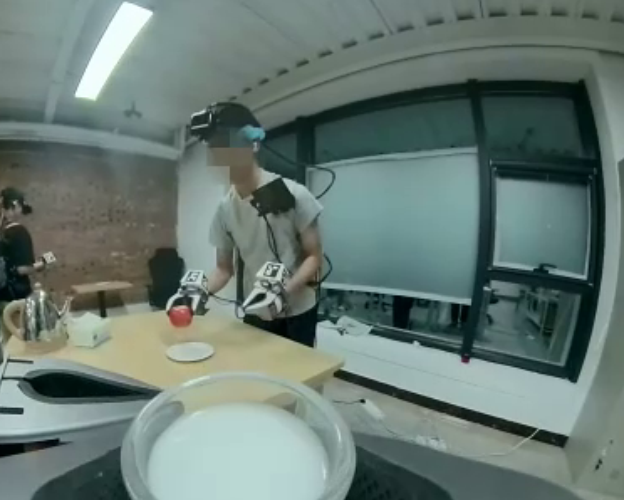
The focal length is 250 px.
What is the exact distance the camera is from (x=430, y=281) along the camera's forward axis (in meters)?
2.141

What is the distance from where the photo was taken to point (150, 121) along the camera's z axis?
291.7 cm

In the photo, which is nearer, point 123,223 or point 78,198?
point 78,198

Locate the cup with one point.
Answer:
(237, 470)

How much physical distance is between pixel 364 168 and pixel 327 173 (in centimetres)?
38.9

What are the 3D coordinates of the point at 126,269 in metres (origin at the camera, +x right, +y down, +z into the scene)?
(-2.491, 0.168, 2.866)

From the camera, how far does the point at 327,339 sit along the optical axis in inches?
85.49

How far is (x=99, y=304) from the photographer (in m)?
2.180

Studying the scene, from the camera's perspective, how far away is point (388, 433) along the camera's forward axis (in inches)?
53.92

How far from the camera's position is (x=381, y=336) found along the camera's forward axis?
221.4 cm

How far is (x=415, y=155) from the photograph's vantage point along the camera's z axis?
225.0cm

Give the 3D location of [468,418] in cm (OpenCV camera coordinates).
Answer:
(121.0, 112.0, 152.4)

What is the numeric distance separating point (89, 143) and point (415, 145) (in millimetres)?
3553

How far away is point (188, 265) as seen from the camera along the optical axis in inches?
133.77

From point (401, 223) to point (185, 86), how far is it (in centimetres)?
257.5

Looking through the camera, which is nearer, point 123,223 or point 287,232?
point 287,232

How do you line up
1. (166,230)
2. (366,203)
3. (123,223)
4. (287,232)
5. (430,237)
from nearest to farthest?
(287,232)
(430,237)
(366,203)
(123,223)
(166,230)

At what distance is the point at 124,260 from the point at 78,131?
1.766m
